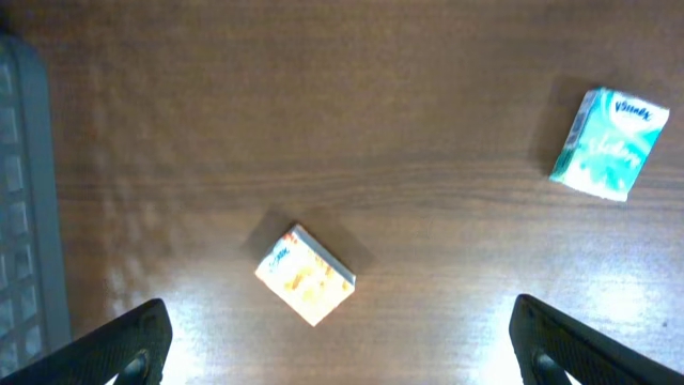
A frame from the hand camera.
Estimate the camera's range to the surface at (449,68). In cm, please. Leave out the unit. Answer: 28.4
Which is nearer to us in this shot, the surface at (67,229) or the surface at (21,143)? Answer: surface at (21,143)
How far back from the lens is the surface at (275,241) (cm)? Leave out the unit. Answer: 31.9
